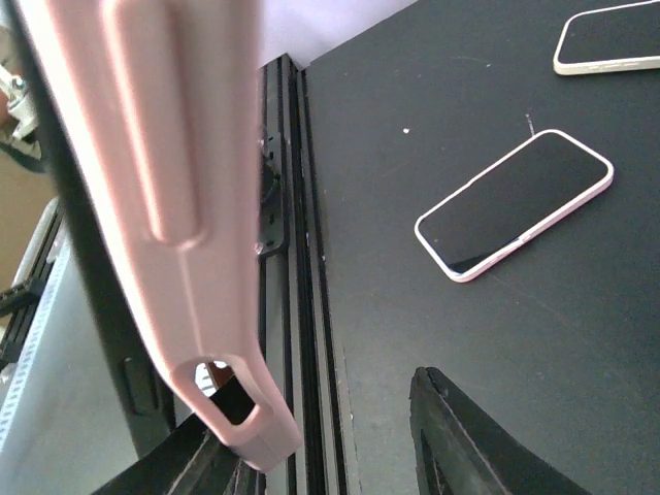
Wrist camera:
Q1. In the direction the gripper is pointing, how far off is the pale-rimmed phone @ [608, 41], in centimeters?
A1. 35.2 cm

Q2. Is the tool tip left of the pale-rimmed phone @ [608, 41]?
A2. Yes

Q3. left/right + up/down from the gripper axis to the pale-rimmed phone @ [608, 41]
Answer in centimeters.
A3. 25.4 cm right and 8.3 cm up

